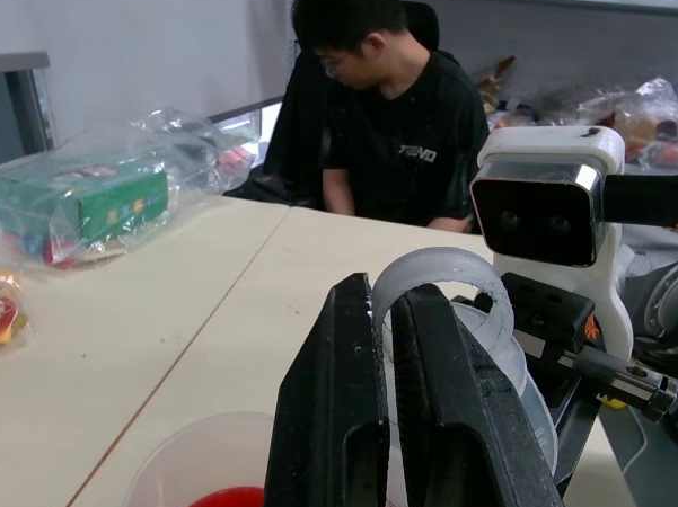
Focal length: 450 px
true distance point (216, 205) to point (411, 299) (m): 0.682
nearest to cam (point (109, 233)|point (349, 28)): point (109, 233)
distance camera to point (420, 346) (m): 0.071
